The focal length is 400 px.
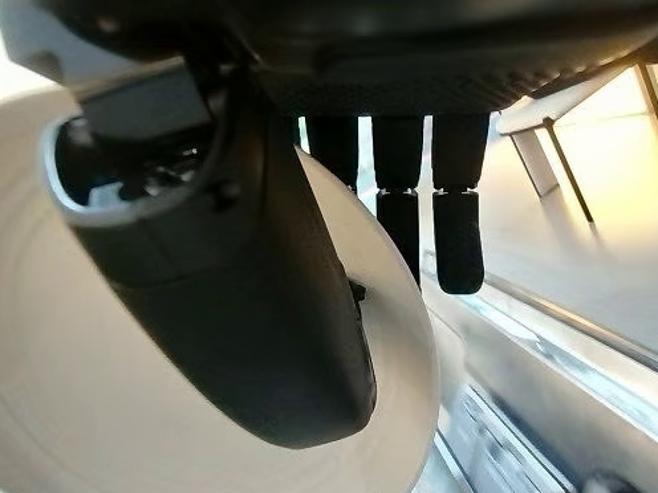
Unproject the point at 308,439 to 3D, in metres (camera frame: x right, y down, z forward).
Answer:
(-0.005, 0.045, 0.092)

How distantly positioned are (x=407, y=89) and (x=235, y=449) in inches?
6.09

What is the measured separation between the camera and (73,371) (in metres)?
0.155

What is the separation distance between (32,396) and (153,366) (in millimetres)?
43

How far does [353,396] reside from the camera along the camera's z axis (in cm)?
8.8

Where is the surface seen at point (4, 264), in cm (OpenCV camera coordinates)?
(-9.7, 0.6, 13.0)

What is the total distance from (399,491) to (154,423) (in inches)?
3.98

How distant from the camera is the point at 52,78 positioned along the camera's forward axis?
0.165 feet

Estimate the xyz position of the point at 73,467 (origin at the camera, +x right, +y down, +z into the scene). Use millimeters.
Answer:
(-101, 88, 162)

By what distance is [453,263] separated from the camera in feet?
0.429

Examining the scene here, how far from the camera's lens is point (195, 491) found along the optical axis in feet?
0.549

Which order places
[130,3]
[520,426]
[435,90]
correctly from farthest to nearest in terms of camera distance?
[520,426], [435,90], [130,3]

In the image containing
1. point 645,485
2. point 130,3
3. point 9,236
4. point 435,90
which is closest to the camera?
point 130,3

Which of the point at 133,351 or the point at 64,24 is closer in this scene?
the point at 64,24

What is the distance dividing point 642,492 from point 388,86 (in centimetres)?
27.9

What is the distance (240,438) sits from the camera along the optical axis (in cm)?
16.3

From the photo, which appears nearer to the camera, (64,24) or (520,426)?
(64,24)

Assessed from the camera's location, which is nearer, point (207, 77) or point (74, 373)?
point (207, 77)

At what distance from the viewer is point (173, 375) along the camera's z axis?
0.528ft

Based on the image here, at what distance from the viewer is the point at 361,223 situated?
9.8 centimetres

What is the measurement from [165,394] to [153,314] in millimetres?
119

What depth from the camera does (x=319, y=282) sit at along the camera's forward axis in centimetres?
6.9

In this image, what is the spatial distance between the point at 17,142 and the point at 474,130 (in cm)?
11.3
